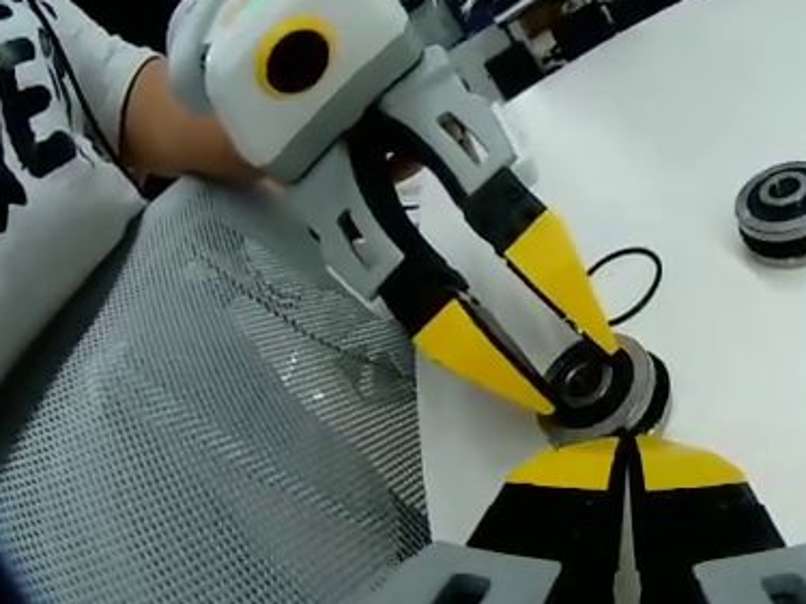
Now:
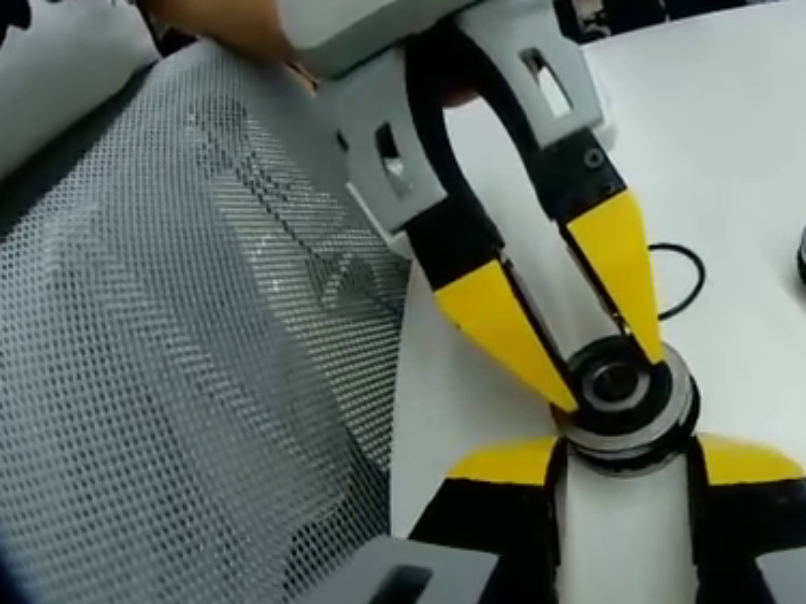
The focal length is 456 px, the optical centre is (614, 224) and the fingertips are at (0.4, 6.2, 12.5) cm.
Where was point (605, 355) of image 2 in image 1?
[574, 360]
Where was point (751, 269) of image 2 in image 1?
[700, 248]
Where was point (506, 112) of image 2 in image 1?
[439, 173]
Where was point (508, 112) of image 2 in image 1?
[440, 172]
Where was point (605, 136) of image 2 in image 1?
[521, 169]
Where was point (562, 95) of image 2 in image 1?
[479, 145]
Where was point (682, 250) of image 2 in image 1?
[639, 251]
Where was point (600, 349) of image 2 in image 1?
[571, 355]
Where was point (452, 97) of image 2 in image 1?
[400, 172]
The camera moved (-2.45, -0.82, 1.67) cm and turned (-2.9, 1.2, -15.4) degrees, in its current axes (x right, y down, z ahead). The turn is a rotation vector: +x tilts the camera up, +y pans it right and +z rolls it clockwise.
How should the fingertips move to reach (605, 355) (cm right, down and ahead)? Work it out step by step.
Match in image 1: (574, 360)
Lens distortion: small
Corrected for the turn = (574, 360) rotated by (2.9, -1.2, 15.4) degrees = (534, 319)
Disparity in x = 534 - 605 = -71 px
Pixels from centre = 534 - 614 = -80 px
Depth = (focal length × move right - pixels from centre × move ahead) / disparity = (456 × (-2.45) - (-80) × 1.67) / (-71) = (-1117.2 - (-133.6)) / (-71) = -983.6 / (-71) = 13.9 cm
Right of the camera = (x - centre x) × depth / focal length = (605 - 614) × 13.9 / 456 = -0.3 cm
Down from the camera = (y - centre y) × depth / focal length = (355 - 224) × 13.9 / 456 = 4.0 cm
From the fingertips = (right, down, depth) - fingertips = (-0.3, 4.0, 13.9) - (0.4, 6.2, 12.5) = (-0.7, -2.2, 1.4) cm
Between the fingers? no
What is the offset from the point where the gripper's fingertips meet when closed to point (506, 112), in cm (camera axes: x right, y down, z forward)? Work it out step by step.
Match in image 1: (439, 173)
Lens distortion: too large to triangulate
Estimated depth ≈ 13.3 cm
Right of the camera ≈ -3.3 cm
Down from the camera ≈ -3.4 cm
From the fingertips = (right, down, depth) - fingertips = (-3.3, -3.4, 13.3) - (0.4, 6.2, 12.5) = (-3.7, -9.6, 0.8) cm
Between the fingers? no
